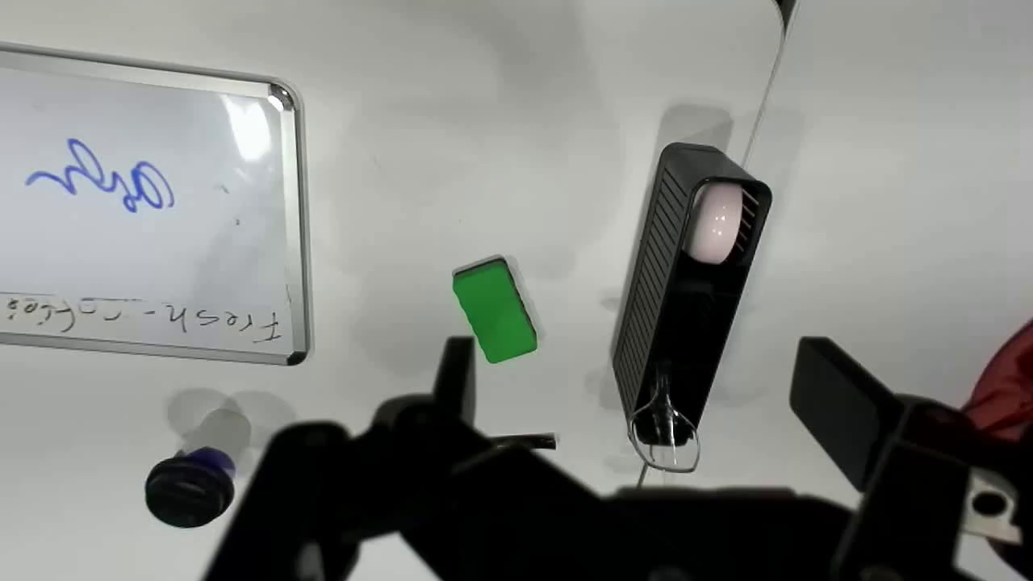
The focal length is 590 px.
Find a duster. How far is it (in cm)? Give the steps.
Position in the image: (494, 310)
Edges: (477, 262), (512, 358)
Span in pixels = √((512 - 477)² + (358 - 262)²) = 102 px
Actual span ≈ 10.7 cm
Distance from the camera = focal length × actual span / span in pixels = 590 × 10.7 / 102 = 61.9 cm
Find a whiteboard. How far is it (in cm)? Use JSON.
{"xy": [154, 243], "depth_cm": 54.5}
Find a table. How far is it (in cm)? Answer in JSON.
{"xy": [403, 177], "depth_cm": 53.5}
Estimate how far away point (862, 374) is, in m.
0.133
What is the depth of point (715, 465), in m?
0.721
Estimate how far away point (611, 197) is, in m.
0.554
